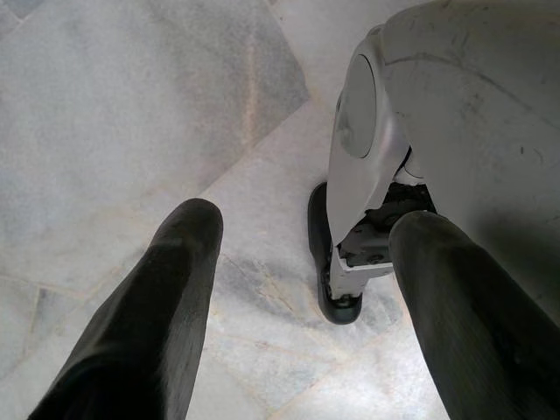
> Say the depth of the spot at (238, 25). Tell me briefly.
Maybe 49.7 centimetres.
> Can you tell how far the spot at (298, 236) is from the camera? Tell me briefly.
It's about 53.3 centimetres away.
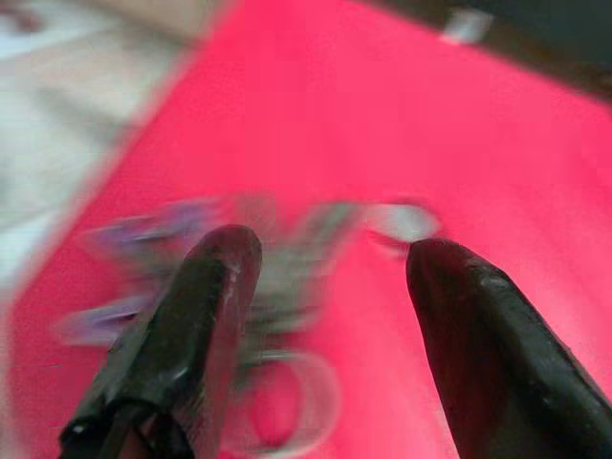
> Say the depth of the spot at (520, 295). Tell me briefly.
Maybe 6.6 centimetres.
> Can you tell how far the spot at (422, 170) is from the camera? Tell me briefly.
It's about 18.0 centimetres away.
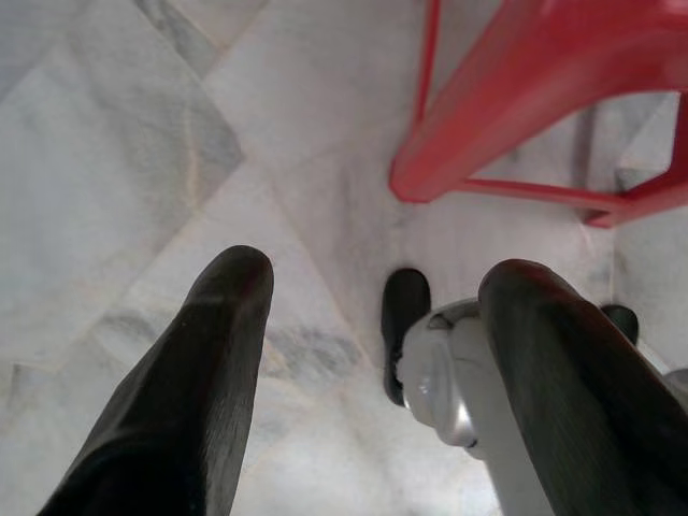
> Say the depth of the spot at (481, 132). Tell me briefly.
Maybe 33.5 centimetres.
> Can you tell how far the spot at (53, 415) is from the camera? Tell me briefly.
It's about 68.0 centimetres away.
